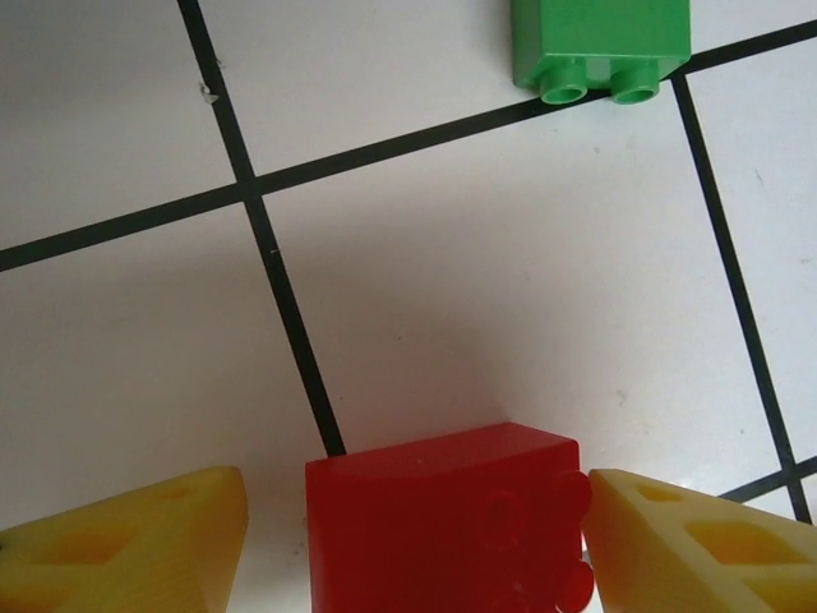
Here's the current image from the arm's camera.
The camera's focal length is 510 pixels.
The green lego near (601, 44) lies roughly 9.3cm from the fingertips.
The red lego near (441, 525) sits 1.5cm from the gripper's fingertips.
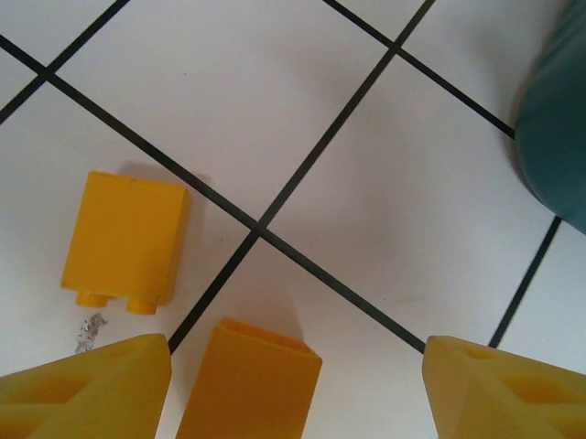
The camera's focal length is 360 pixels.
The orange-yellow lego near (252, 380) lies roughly 1.5cm from the fingertips.
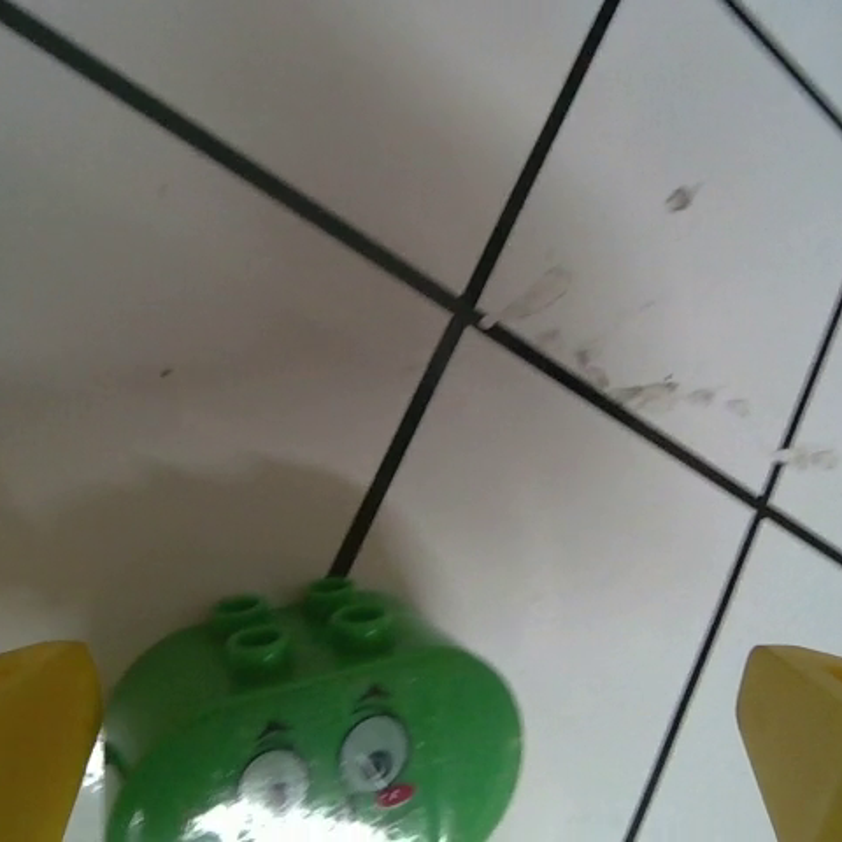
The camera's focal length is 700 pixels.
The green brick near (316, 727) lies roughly 1.5cm from the fingertips.
